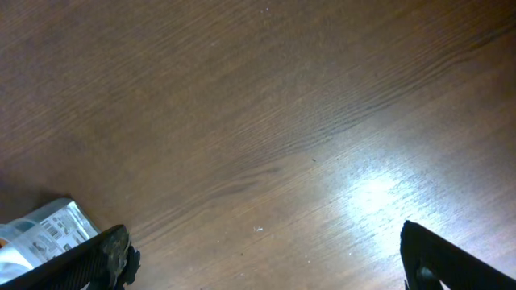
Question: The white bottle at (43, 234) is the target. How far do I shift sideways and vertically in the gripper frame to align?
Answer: 209 mm to the left, 115 mm down

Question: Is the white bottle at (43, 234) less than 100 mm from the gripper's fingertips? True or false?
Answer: False

